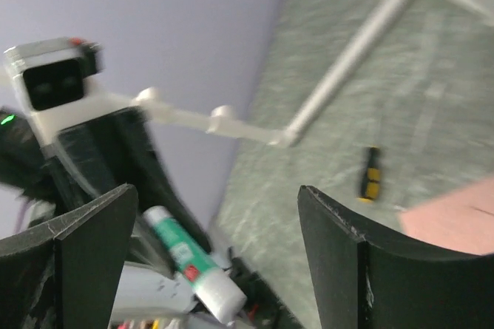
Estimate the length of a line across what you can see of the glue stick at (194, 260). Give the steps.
Actual size ≈ 1.8 cm
Edge pixels: (181, 273), (204, 252)
Apparent size = √((204 − 181)² + (273 − 252)²) = 31 px
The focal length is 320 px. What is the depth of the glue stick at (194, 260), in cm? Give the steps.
Depth = focal length × actual size ÷ apparent size = 320 × 1.8 ÷ 31 = 18.6 cm
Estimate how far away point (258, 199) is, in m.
0.75
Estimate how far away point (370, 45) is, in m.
0.54
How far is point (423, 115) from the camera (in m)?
0.43
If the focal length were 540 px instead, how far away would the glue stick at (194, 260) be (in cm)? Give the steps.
Depth = focal length × actual size ÷ apparent size = 540 × 1.8 ÷ 31 = 31.4 cm
